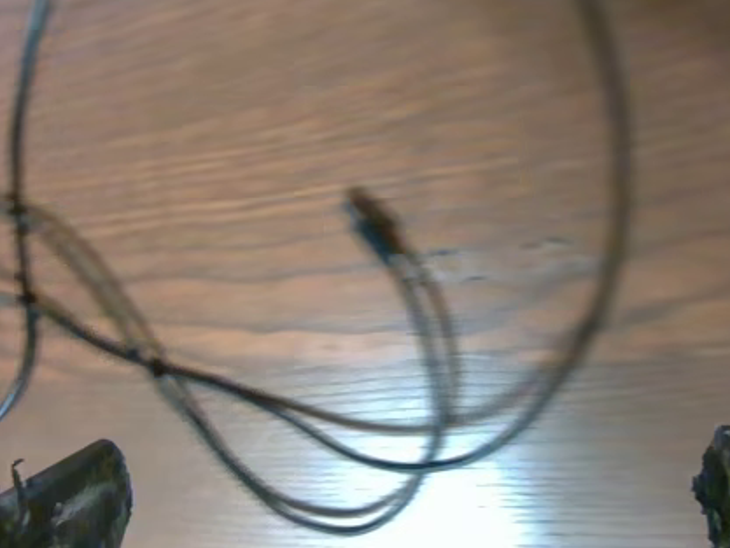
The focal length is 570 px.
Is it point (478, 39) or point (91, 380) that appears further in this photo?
point (91, 380)

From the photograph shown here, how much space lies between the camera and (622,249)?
0.231 meters

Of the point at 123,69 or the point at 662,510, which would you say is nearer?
the point at 662,510

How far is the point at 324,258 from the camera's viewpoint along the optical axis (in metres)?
0.276

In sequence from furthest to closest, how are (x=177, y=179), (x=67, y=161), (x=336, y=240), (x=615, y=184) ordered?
(x=67, y=161) → (x=177, y=179) → (x=336, y=240) → (x=615, y=184)

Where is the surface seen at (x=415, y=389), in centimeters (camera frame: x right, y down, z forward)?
(2.4, 5.4, 26.6)

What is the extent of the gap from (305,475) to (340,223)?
0.424ft

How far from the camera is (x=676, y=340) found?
0.227m

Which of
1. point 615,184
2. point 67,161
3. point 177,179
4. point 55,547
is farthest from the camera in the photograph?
point 67,161

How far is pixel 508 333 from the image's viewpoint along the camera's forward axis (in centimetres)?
25.0

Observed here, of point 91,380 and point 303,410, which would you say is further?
point 91,380

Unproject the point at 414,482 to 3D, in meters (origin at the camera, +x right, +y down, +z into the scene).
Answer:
(0.024, 0.100, 0.271)

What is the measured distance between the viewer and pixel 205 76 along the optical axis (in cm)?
28.9

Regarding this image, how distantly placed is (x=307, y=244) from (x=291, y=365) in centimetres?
6.1

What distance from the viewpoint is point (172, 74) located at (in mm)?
295

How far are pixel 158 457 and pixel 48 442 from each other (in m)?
0.078

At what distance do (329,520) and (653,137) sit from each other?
9.23 inches

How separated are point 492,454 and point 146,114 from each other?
0.796 ft

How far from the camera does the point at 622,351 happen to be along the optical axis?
234 mm

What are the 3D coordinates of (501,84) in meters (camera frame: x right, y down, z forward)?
(0.059, -0.081, 0.242)

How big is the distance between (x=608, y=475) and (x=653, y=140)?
0.144 metres

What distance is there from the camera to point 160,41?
29.6 centimetres

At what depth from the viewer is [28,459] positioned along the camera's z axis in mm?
351
